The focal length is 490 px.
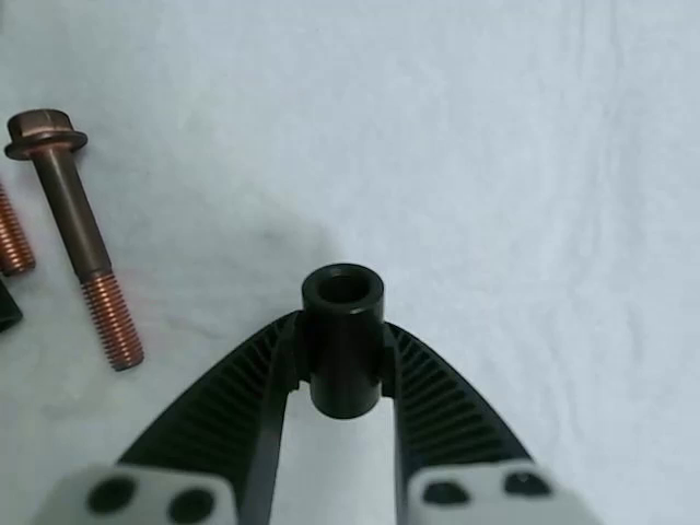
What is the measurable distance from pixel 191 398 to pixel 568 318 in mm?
107

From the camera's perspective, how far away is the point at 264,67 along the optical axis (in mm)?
147

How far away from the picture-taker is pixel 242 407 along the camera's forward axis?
0.096 meters

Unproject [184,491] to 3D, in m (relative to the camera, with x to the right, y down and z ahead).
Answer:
(-0.026, 0.034, 0.073)

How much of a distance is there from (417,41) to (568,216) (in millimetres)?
68

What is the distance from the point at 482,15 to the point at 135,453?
0.467ft

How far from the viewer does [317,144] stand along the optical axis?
0.147 m

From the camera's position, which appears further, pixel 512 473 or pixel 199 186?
pixel 199 186

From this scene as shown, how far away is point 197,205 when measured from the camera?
14.8cm

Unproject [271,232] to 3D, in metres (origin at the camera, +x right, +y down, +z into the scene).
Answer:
(-0.027, -0.009, 0.148)

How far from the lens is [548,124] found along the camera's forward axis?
145 millimetres

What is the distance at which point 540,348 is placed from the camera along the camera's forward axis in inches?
5.78

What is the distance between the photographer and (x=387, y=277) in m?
0.148

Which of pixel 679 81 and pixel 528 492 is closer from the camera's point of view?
pixel 528 492

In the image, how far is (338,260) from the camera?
0.486ft

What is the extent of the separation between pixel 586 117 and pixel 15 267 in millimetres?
172
